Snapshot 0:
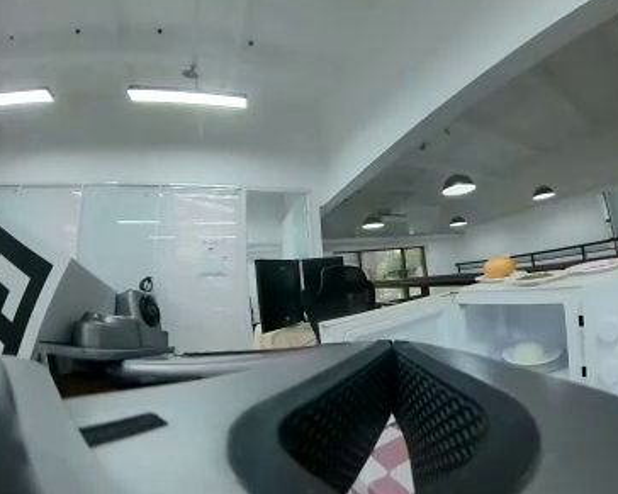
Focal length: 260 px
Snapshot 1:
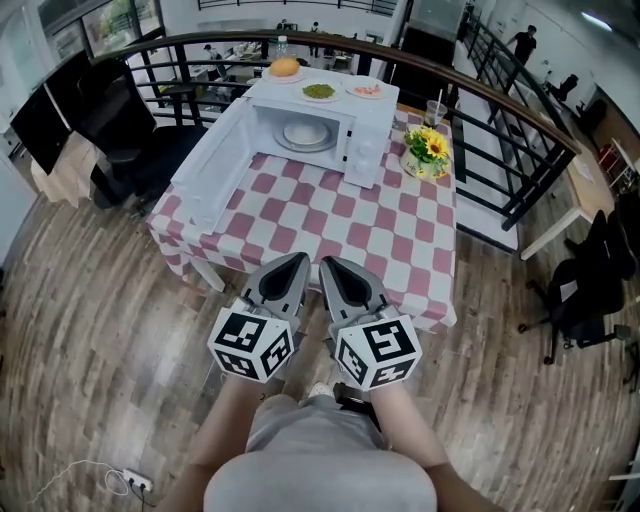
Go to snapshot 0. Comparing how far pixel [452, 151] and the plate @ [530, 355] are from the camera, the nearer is the plate @ [530, 355].
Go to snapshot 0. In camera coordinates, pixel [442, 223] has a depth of 5.5 meters.
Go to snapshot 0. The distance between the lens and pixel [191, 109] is 3.3 meters.
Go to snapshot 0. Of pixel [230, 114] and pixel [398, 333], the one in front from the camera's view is pixel [398, 333].
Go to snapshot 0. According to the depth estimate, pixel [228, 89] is 3.2 meters from the camera.
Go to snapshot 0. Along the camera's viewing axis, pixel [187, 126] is 3.4 meters out.
